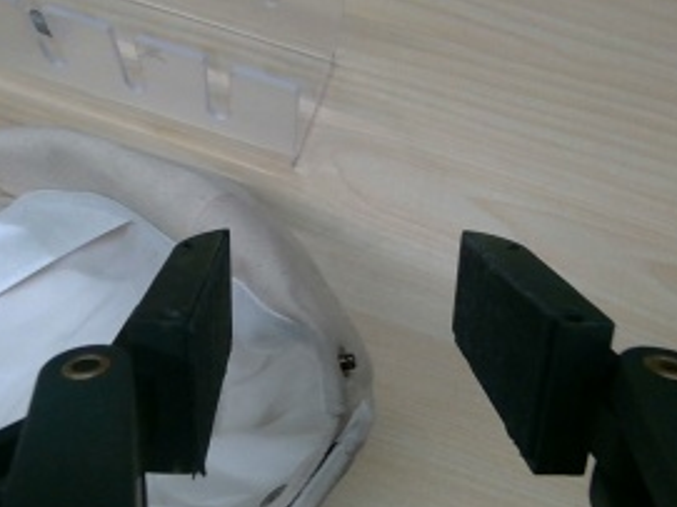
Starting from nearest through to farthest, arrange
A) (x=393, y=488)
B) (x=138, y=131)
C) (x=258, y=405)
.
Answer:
(x=258, y=405) → (x=393, y=488) → (x=138, y=131)

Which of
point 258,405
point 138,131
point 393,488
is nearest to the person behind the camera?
point 258,405

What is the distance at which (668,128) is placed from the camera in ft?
0.943

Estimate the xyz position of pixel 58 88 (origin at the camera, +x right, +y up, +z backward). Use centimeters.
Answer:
(-13.8, 8.1, -25.5)

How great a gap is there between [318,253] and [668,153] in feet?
0.607

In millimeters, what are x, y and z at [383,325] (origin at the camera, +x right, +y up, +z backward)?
(19, -32, -245)

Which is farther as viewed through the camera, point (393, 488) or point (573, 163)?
point (573, 163)

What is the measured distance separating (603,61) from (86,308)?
0.288 metres

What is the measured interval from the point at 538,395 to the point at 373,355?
6.55 inches

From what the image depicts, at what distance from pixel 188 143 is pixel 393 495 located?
7.19 inches

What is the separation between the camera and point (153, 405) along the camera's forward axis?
0.242ft

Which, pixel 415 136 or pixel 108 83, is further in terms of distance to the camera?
pixel 415 136

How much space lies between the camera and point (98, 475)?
0.166ft

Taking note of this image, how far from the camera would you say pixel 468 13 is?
0.965ft

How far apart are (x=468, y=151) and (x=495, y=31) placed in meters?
0.074

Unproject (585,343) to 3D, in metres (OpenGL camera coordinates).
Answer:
(0.032, -0.012, -0.074)

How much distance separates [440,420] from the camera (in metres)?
0.237

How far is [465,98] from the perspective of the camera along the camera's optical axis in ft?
0.919

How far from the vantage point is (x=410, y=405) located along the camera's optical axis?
23.7 cm

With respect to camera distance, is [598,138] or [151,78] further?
[598,138]

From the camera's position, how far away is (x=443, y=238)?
259 millimetres

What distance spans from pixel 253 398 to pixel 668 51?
0.928 ft

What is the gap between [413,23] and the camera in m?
0.289
